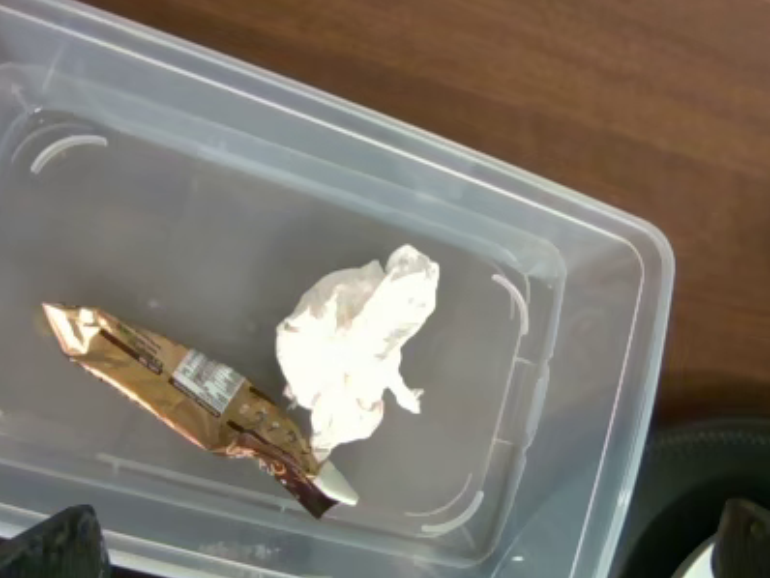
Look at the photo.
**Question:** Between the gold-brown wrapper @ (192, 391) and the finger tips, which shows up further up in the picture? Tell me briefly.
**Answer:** In the picture, the gold-brown wrapper @ (192, 391) appears further up.

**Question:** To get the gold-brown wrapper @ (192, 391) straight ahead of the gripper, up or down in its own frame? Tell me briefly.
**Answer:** Move the gripper down.

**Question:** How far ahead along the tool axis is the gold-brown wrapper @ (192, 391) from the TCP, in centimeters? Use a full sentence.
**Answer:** The gold-brown wrapper @ (192, 391) lies ahead of the gripper tips, along the gripper axis, by 18.1 cm.

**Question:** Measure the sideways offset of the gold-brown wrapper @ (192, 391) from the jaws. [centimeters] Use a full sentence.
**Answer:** The side offset from the fingertips to the gold-brown wrapper @ (192, 391) works out to 10.6 cm to the left.

